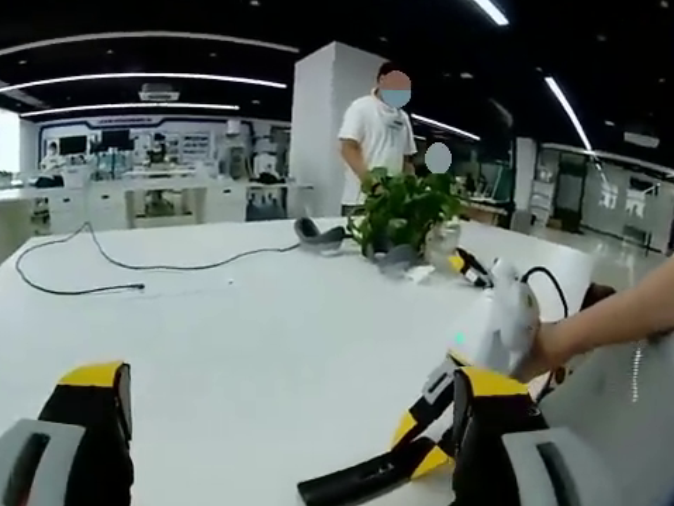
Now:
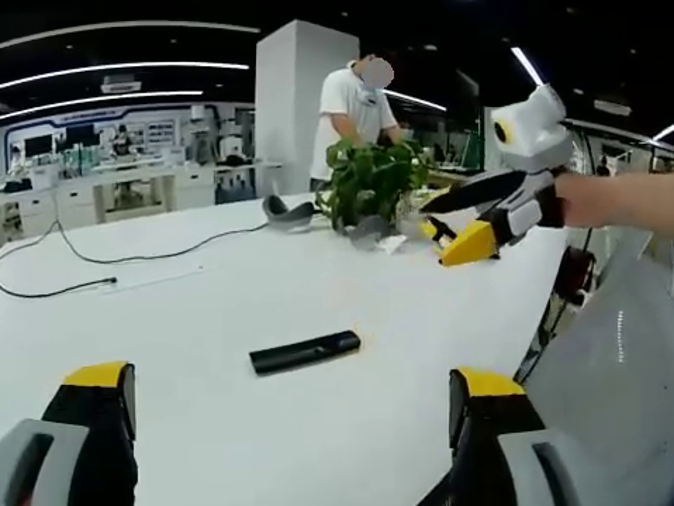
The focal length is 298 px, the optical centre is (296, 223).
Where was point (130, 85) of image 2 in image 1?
[168, 94]
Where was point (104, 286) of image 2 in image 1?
[131, 292]
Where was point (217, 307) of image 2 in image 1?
[243, 324]
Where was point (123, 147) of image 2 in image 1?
[157, 155]
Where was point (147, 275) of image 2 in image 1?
[175, 285]
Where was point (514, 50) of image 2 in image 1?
[547, 79]
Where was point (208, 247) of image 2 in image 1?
[238, 263]
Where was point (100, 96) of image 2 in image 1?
[137, 103]
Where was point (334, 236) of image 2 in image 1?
[363, 261]
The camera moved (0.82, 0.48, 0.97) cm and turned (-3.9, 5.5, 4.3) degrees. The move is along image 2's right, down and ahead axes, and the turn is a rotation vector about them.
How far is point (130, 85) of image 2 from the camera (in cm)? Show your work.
Same point in image 1: (168, 94)
Lens distortion: too large to triangulate
Depth by eye ≈ 480.2 cm
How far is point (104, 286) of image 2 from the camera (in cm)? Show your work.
Same point in image 1: (131, 292)
Lens distortion: too large to triangulate
Depth by eye ≈ 52.0 cm
